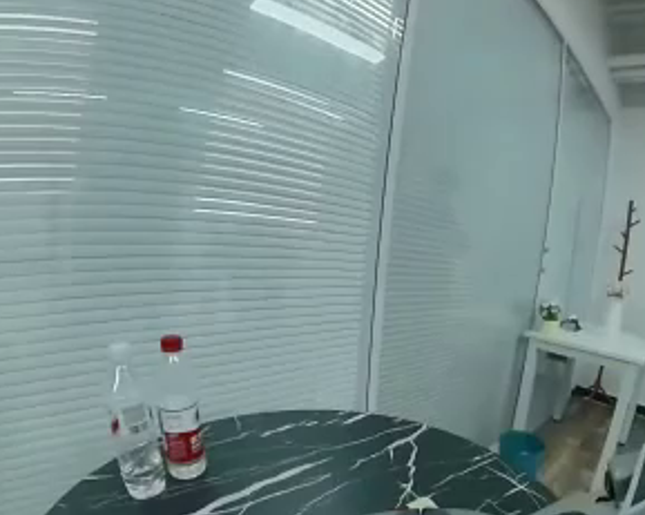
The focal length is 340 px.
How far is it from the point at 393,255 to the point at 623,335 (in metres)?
1.56

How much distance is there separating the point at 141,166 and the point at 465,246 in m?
0.95

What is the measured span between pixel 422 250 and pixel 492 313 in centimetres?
51.8

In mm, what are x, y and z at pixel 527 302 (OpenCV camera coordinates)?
(985, 185, 1424)

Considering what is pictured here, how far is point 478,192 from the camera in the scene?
1.12 metres

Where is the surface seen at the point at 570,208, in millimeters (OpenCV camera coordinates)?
(1377, -356, 1622)

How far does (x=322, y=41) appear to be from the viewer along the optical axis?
78.5 cm

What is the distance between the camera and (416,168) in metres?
0.95

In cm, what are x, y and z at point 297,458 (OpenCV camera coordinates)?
(-6.0, 34.6, 53.8)

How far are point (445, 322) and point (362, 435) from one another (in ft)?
1.96

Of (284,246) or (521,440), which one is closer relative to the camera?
(284,246)

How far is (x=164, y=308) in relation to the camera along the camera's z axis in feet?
2.17

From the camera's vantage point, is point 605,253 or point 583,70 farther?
point 605,253

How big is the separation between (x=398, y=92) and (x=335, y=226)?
406 mm

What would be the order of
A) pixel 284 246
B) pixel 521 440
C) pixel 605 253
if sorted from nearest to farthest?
pixel 284 246, pixel 521 440, pixel 605 253

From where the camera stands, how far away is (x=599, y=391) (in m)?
1.99

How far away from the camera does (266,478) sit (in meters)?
0.48

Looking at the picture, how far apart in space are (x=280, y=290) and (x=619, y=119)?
9.803ft

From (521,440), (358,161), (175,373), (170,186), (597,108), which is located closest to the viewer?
(175,373)

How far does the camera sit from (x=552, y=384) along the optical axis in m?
1.72

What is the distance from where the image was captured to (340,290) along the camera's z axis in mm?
868

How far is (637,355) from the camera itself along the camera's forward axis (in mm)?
1019

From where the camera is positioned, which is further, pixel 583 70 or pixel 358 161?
pixel 583 70
